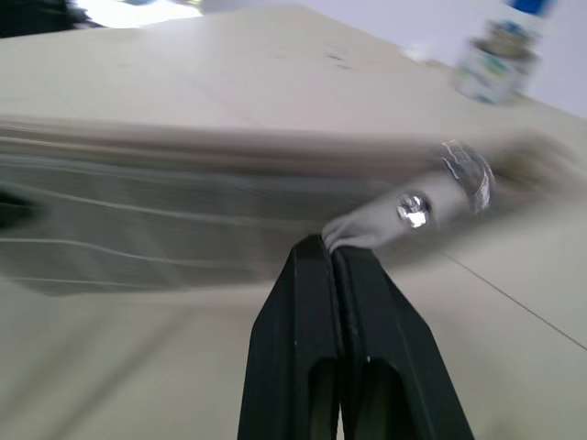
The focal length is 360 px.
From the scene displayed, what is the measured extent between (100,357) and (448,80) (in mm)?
551

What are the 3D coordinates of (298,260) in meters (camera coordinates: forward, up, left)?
(0.076, -0.008, -0.002)

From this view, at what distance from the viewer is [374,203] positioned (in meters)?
0.086

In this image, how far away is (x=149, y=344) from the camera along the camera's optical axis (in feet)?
0.644

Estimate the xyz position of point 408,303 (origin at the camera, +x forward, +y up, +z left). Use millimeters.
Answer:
(67, -15, -22)

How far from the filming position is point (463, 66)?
1.576 feet

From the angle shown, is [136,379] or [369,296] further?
[136,379]

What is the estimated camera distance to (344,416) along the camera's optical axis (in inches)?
2.52

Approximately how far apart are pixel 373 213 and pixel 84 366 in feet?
0.607

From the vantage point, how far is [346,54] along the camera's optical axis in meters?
0.598

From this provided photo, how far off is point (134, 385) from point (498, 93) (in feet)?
1.770

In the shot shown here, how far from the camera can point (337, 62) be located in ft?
1.859

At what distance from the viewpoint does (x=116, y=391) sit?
18.5cm

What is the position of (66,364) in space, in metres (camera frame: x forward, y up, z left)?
(0.191, -0.077, 0.119)

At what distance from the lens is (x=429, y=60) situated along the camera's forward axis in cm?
59.1

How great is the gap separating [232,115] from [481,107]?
1.051 ft

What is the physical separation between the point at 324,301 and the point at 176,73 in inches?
19.56

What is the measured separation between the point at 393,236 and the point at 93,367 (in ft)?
0.603

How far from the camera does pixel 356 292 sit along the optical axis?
66mm

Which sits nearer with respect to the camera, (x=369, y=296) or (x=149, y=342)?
(x=369, y=296)
